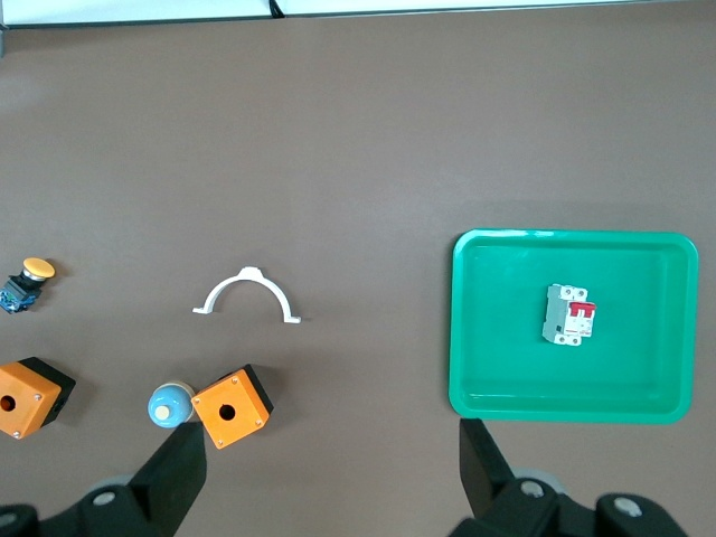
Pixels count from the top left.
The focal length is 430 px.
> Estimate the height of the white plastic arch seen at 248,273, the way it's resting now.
about 0.018 m
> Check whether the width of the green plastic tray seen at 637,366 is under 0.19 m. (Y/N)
N
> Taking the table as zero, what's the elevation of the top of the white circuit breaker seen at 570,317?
about 0.068 m
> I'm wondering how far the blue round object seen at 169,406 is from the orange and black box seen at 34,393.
about 0.174 m
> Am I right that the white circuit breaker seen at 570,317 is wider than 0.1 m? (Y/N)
N
